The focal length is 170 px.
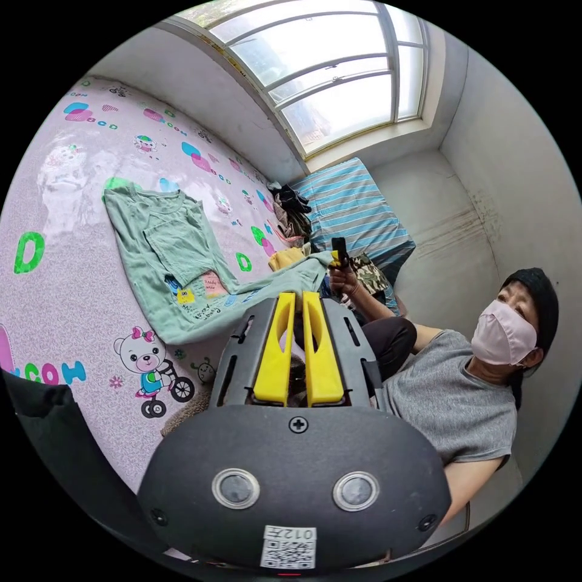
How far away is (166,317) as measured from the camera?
299mm

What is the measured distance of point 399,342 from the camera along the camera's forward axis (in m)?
0.380

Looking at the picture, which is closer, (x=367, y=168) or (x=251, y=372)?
(x=251, y=372)

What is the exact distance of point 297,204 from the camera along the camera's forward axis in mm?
1280

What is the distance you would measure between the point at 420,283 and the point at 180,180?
2.488 m

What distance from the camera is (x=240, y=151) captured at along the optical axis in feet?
3.674

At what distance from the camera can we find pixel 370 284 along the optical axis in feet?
4.303

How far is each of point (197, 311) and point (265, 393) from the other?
14.67 inches

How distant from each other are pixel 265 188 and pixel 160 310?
4.951ft

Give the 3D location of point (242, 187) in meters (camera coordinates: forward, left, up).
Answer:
(0.952, 0.318, 0.698)

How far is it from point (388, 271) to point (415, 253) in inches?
29.30

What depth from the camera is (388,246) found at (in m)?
1.402

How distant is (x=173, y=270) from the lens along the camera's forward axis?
1.164 ft

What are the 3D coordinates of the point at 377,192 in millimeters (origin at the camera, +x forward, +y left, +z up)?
(1418, -868, 1044)

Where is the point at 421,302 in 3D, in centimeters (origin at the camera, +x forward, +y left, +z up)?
(184.7, -168.0, -8.8)

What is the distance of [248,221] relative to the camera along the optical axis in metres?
0.850

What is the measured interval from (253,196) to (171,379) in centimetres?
116.3

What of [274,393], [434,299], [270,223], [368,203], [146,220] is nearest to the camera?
[274,393]

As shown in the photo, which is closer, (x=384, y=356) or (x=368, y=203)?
(x=384, y=356)

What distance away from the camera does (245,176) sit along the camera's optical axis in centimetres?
107.7

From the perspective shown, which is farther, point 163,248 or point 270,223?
point 270,223

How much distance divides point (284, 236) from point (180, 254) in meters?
0.964

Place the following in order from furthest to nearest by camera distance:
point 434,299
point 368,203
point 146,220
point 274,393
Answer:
point 434,299, point 368,203, point 146,220, point 274,393
